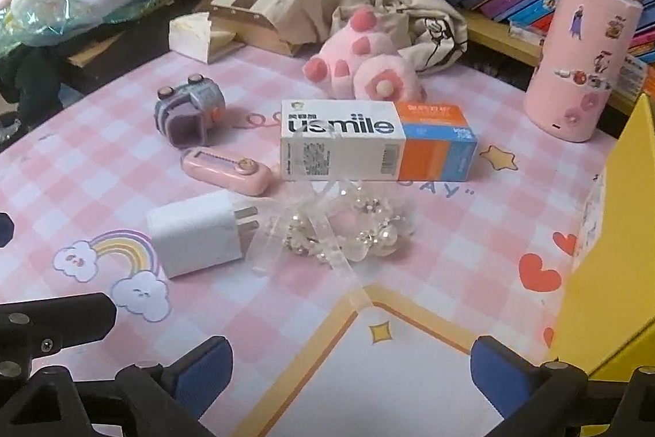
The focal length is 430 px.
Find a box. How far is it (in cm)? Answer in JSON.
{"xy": [358, 140], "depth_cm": 29.8}
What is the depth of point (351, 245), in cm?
27.1
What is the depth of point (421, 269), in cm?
27.5
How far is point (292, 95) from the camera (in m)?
0.397
